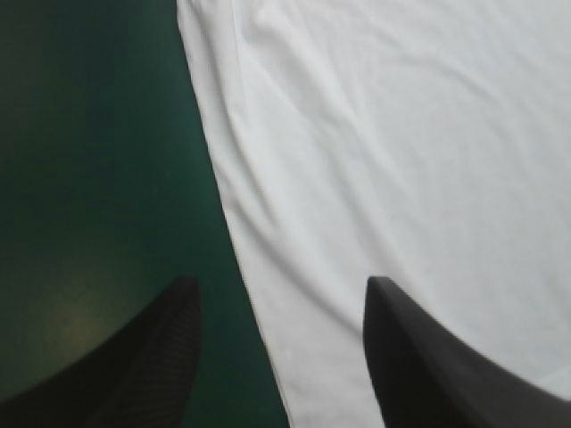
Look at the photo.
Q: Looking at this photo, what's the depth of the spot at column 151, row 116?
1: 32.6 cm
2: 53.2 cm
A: 1: 32.6 cm
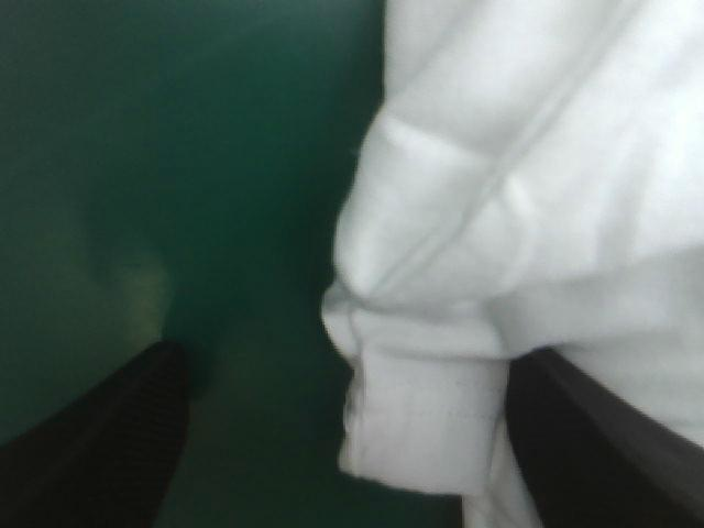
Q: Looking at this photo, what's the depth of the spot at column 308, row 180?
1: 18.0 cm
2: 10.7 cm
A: 2: 10.7 cm
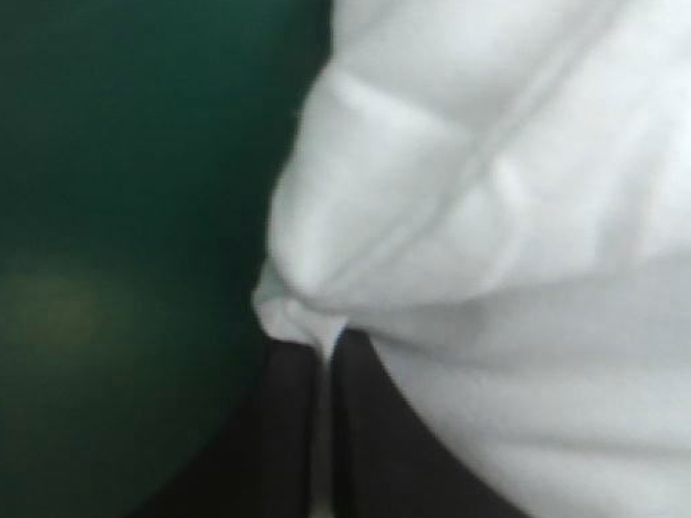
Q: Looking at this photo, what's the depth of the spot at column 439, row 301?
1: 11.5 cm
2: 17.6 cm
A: 1: 11.5 cm
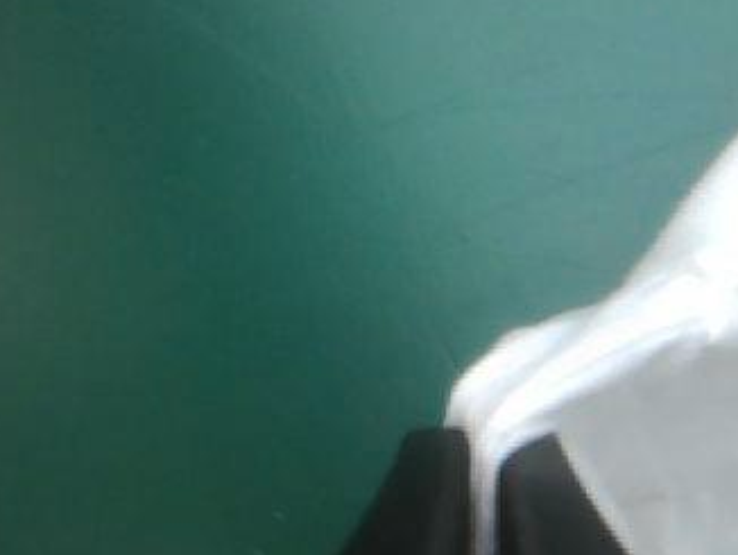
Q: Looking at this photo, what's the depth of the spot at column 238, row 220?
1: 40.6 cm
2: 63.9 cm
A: 1: 40.6 cm
